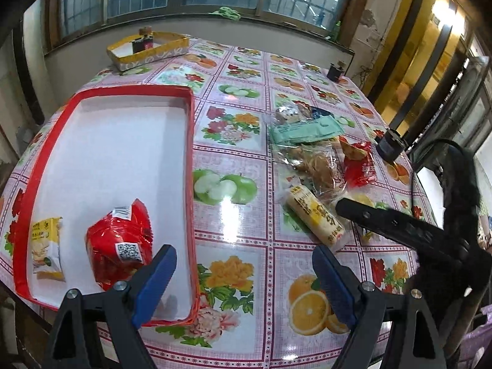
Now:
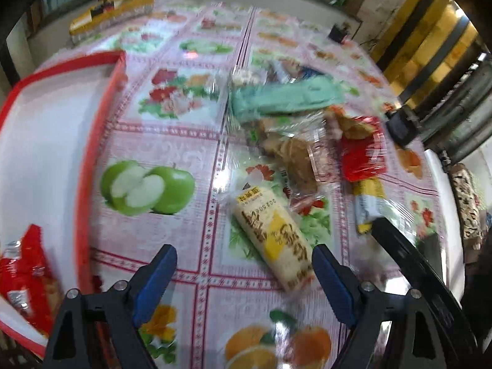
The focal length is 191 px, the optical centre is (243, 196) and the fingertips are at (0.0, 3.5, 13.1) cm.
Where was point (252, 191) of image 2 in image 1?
[296, 188]
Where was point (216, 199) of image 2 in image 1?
[271, 195]
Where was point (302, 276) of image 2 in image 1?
[335, 234]
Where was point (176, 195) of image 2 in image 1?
[245, 192]
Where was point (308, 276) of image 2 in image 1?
[338, 234]
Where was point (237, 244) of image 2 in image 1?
[289, 222]
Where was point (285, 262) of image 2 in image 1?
[324, 225]
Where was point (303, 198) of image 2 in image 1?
[325, 194]
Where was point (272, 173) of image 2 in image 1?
[302, 181]
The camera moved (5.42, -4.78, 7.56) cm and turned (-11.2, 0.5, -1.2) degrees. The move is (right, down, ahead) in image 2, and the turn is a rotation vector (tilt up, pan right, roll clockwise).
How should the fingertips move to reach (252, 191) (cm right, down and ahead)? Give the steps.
Same point in image 1: (296, 188)
Lens distortion: small
Without the rotation = (296, 188) rotated by (11.2, -0.5, 1.2) degrees = (296, 151)
Shift in x = 296 - 252 = 44 px
Pixels from centre = 296 - 243 = 53 px
Depth = (focal length · move right - pixels from centre · move ahead) / shift = (191 · 5.42 - 53 · 7.56) / 44 = (1035.22 - 400.68) / 44 = 634.54 / 44 = 14.4 cm
Right of the camera = (x - centre x) · depth / focal length = (252 - 243) · 14.4 / 191 = 0.7 cm
Down from the camera = (y - centre y) · depth / focal length = (191 - 196) · 14.4 / 191 = -0.4 cm
Offset = (right, down, depth) - fingertips = (0.7, -0.4, 14.4) - (0.0, 3.5, 13.1) = (0.7, -3.9, 1.3) cm
Would the fingertips close on that exact spot? no
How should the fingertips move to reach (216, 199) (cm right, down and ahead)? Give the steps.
Same point in image 1: (271, 195)
Lens distortion: small
Without the rotation = (271, 195) rotated by (11.2, -0.5, 1.2) degrees = (270, 158)
Shift in x = 270 - 216 = 54 px
Pixels from centre = 270 - 243 = 27 px
Depth = (focal length · move right - pixels from centre · move ahead) / shift = (191 · 5.42 - 27 · 7.56) / 54 = (1035.22 - 204.12) / 54 = 831.1 / 54 = 15.4 cm
Right of the camera = (x - centre x) · depth / focal length = (216 - 243) · 15.4 / 191 = -2.2 cm
Down from the camera = (y - centre y) · depth / focal length = (199 - 196) · 15.4 / 191 = 0.2 cm
Offset = (right, down, depth) - fingertips = (-2.2, 0.2, 15.4) - (0.0, 3.5, 13.1) = (-2.2, -3.3, 2.3) cm
Would the fingertips close on that exact spot? no
